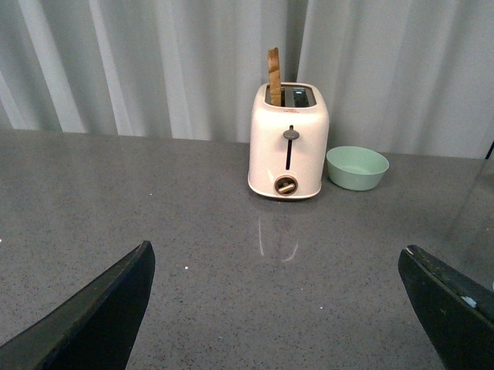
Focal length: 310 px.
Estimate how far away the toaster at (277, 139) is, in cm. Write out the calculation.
Real span: about 12.5 cm
Edges: (250, 138), (326, 143)
Span in the image = sqrt((326 - 250)^2 + (143 - 138)^2) = 76 px
Distance from the camera = focal length * real span / span in the image = 310 * 12.5 / 76 = 51.0 cm
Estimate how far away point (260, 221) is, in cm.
51.0
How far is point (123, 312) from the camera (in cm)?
8.1
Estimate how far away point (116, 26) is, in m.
0.656
